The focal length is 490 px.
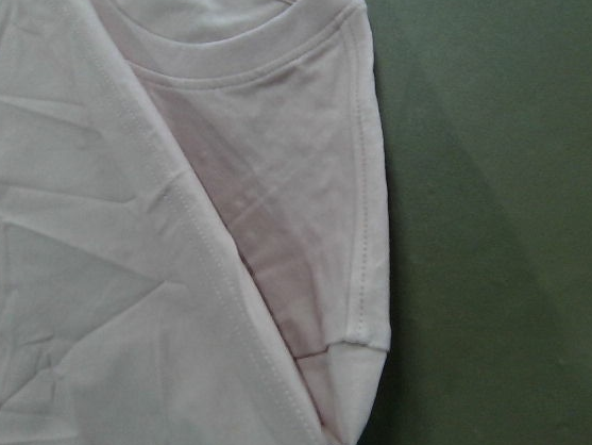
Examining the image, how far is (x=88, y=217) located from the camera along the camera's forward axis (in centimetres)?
23.1

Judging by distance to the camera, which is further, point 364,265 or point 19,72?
point 19,72

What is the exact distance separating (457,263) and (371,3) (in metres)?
0.112

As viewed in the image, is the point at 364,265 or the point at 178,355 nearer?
the point at 364,265

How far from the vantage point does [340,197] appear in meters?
0.204

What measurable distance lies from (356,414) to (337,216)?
0.077 meters

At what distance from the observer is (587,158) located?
0.182 metres

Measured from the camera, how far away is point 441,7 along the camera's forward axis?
0.640 ft

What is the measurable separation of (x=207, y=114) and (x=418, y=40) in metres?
0.095

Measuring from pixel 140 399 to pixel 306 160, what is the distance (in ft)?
0.427

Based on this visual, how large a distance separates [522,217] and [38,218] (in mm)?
216

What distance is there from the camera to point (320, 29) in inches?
8.10

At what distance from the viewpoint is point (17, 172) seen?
24.0cm

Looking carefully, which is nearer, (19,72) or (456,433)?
(456,433)

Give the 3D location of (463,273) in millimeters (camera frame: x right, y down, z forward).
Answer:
(66, 20, 193)

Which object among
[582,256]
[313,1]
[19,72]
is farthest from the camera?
[19,72]

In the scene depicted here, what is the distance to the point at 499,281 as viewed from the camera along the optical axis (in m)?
0.190

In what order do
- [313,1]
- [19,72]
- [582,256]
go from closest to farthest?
[582,256], [313,1], [19,72]

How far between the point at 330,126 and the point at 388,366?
10.2 cm

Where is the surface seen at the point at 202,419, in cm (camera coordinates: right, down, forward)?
(-3.9, 8.3, 21.1)

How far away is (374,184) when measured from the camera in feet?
0.649

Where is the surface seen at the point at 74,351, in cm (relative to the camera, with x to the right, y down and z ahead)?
(-10.2, 6.0, 23.1)

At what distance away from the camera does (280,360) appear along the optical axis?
0.183 m
